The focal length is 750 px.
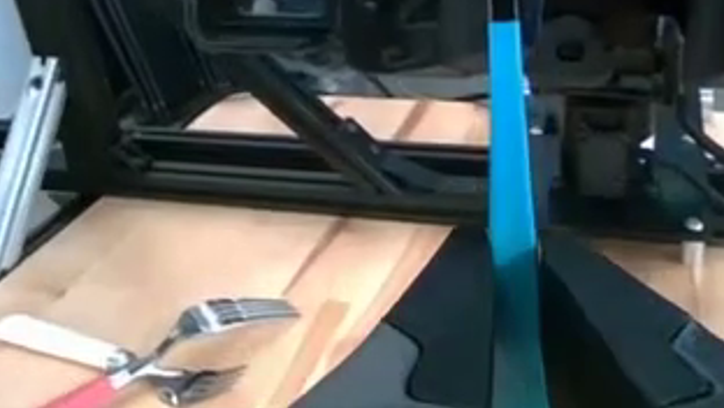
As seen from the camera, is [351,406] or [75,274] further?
[75,274]

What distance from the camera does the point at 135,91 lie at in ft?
1.873

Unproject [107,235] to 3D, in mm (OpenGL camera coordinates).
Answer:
(-167, -19, -529)

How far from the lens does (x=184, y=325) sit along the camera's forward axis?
41.4 centimetres

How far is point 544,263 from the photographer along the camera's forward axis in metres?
0.091

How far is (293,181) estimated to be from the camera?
52.6cm

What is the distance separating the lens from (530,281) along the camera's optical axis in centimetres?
9.4

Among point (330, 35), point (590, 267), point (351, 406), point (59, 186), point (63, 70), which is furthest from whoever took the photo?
point (59, 186)

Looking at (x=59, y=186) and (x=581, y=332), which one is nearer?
(x=581, y=332)

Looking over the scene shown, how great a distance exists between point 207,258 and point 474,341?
1.421 ft

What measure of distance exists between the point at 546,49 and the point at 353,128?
12.00 inches

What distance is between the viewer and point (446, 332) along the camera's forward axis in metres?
0.073

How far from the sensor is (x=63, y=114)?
0.546 meters

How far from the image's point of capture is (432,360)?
0.068 metres

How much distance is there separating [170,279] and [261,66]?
141mm

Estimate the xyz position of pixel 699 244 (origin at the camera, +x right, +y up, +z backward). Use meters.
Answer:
(0.191, -0.023, -0.410)

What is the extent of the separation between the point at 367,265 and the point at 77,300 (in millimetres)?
171
